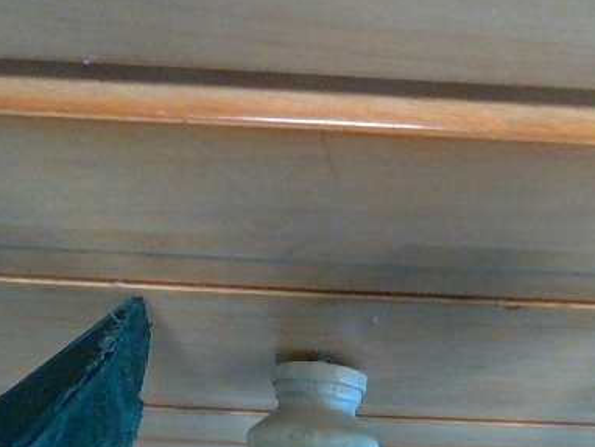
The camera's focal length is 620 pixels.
Question: Depth of the round pale knob seen at (313,429) from the viewer? Roughly is fine.
Answer: 112 millimeters

Question: What's the camera's distance to the spot at pixel (50,136)? Roughly is fine.
Answer: 70 millimeters

Question: which is nearer, the spot at pixel (153,220) or the spot at pixel (330,430)
Answer: the spot at pixel (153,220)

Question: Tell me the distance from the camera to the spot at pixel (555,5). Roughly is fine.
Answer: 54 millimeters

Question: I'd like the distance from the camera to the spot at pixel (363,109). Roughly is fine.
Answer: 63 millimeters

Question: how far is it the round pale knob seen at (313,429) to the spot at pixel (153,220)
Roughly is fine.
Answer: 51 millimeters

